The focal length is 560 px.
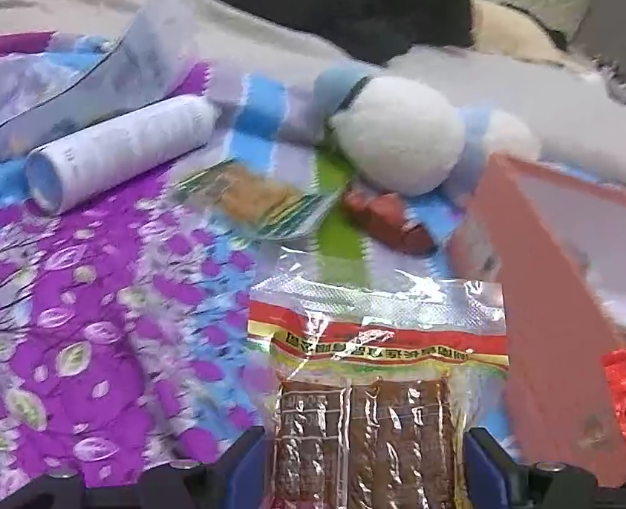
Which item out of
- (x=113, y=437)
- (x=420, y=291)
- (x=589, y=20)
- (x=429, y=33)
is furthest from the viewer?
(x=589, y=20)

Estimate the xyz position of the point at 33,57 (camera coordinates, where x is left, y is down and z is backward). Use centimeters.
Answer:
(30.1, -21.4, -51.5)

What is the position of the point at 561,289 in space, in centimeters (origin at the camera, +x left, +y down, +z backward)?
(-15.9, 2.0, -33.4)

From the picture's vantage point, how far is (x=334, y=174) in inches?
22.90

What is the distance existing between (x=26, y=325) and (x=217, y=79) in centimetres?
37.1

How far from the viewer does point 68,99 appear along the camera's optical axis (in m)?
0.420

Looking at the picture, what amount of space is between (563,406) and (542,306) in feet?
0.239

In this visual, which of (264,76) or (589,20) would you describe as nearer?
(264,76)

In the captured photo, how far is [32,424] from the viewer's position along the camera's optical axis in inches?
10.54

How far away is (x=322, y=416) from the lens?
15.4cm

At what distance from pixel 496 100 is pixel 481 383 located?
28.23 inches

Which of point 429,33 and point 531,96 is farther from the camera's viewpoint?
point 429,33

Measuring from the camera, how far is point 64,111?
0.426 meters

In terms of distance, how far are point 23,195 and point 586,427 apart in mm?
451

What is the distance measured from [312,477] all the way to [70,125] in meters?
0.401

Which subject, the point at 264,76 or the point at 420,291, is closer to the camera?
the point at 420,291

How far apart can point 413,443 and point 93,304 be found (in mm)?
254

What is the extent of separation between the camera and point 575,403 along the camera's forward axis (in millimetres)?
297

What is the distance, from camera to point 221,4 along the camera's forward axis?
0.705 meters

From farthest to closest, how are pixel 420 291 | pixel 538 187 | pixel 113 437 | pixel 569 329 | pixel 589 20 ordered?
1. pixel 589 20
2. pixel 538 187
3. pixel 569 329
4. pixel 113 437
5. pixel 420 291

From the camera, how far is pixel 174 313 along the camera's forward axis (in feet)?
1.200

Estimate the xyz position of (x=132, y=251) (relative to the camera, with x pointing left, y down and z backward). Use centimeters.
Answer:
(13.6, -0.4, -40.5)

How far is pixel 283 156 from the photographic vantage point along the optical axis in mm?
587
